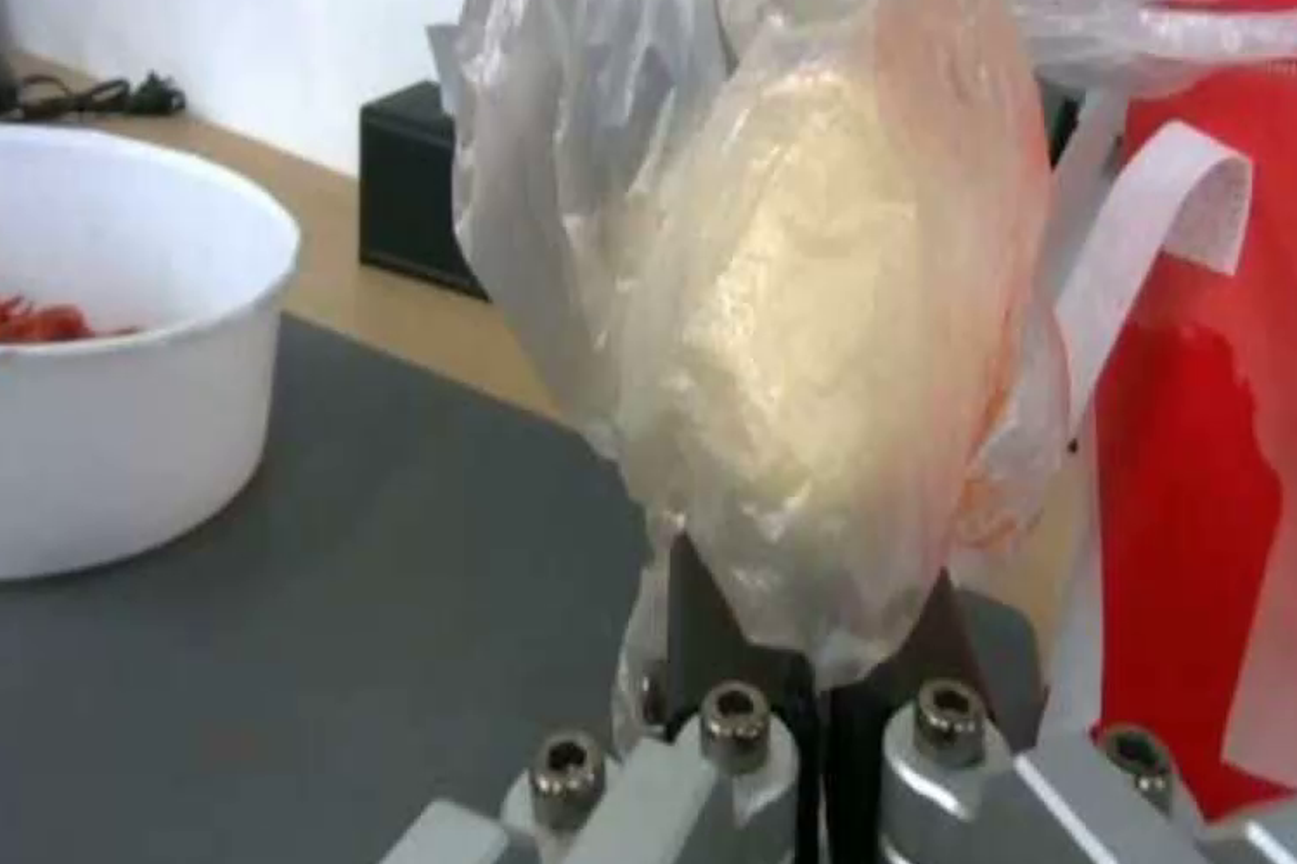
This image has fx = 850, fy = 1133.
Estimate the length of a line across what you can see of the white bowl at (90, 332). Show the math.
Physical span: about 21.6 cm
Edge pixels: (90, 132), (90, 565)
Span in pixels = 565 - 132 = 433 px
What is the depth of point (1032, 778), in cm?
8.2
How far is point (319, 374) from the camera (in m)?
0.558
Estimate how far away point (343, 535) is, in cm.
45.5
